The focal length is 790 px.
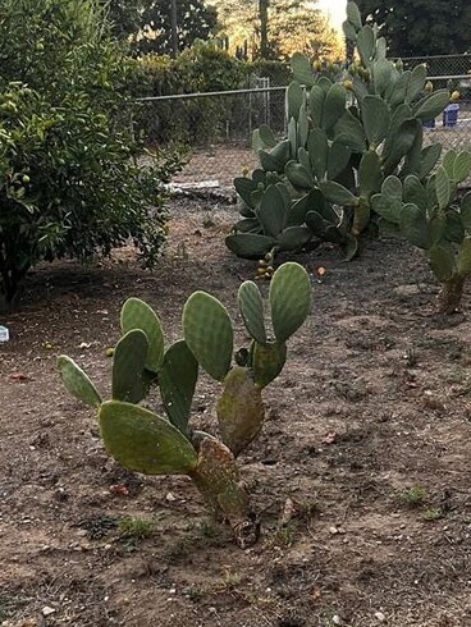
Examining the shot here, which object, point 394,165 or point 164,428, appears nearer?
point 164,428

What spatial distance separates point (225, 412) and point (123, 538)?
1.78ft

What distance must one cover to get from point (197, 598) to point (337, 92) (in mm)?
4539

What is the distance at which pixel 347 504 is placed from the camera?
2.77 m

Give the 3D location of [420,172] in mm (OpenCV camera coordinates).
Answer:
(1354, -1039, 5960)

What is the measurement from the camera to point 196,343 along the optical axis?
2656 millimetres

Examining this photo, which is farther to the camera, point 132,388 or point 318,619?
point 132,388

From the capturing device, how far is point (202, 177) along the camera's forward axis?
1176cm

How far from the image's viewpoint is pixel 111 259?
6.60 m

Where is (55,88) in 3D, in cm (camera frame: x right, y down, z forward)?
(-119, -148, 519)

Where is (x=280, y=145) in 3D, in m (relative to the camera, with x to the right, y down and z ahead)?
(0.37, -1.38, 6.57)

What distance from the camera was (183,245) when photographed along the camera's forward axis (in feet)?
23.9

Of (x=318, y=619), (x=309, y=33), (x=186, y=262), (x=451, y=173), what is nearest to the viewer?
(x=318, y=619)

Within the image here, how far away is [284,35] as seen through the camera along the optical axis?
146 ft

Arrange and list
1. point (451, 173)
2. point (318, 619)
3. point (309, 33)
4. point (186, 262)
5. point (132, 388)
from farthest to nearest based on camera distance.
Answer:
point (309, 33) > point (186, 262) > point (451, 173) > point (132, 388) > point (318, 619)

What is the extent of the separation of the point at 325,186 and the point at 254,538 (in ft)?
12.6

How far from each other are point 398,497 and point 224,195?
7.28 m

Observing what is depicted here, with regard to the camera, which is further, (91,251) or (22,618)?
(91,251)

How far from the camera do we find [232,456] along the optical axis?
8.75 feet

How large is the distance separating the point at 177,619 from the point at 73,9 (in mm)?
4561

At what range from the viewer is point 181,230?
8023 mm

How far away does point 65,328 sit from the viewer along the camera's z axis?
4.99m

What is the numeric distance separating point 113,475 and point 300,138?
3955 mm
